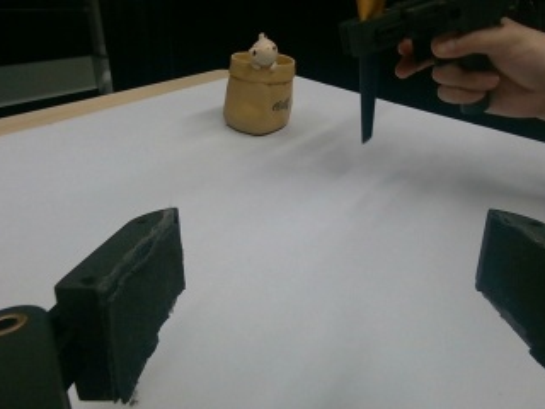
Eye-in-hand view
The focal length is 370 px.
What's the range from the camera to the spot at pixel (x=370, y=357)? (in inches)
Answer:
7.9
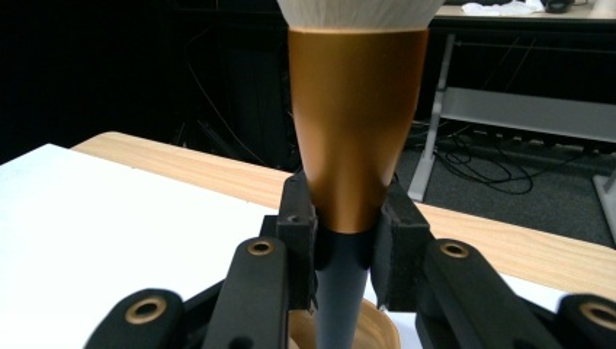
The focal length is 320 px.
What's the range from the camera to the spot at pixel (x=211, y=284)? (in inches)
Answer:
11.3
